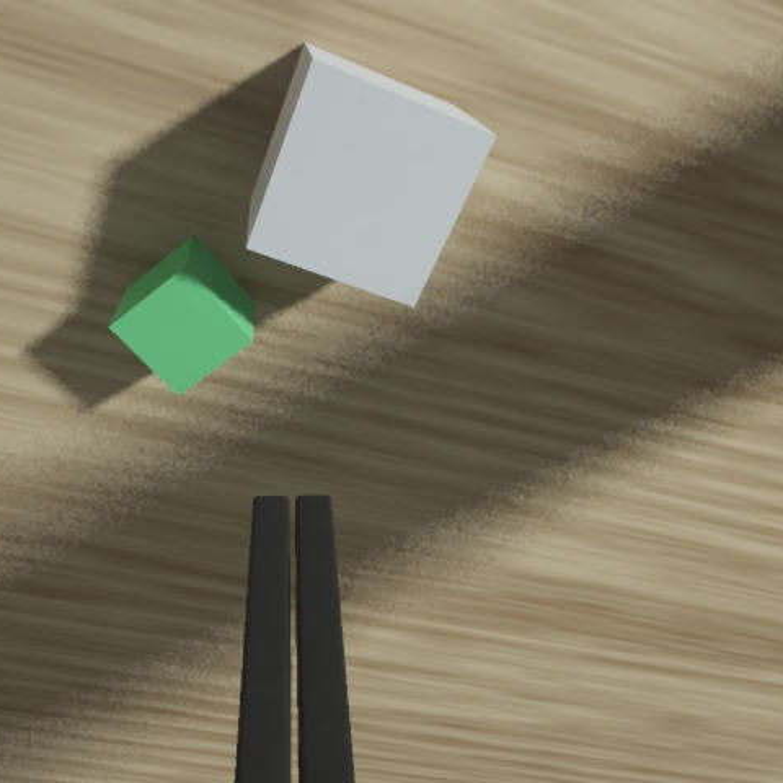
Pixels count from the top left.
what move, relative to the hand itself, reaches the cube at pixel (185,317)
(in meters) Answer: Left by 0.023 m, up by 0.007 m, forward by 0.070 m
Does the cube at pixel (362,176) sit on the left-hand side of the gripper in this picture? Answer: No
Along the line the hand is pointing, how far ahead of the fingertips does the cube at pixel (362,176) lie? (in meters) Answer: 0.057 m
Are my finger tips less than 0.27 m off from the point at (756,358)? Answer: Yes
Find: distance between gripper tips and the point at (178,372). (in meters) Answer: 0.074 m
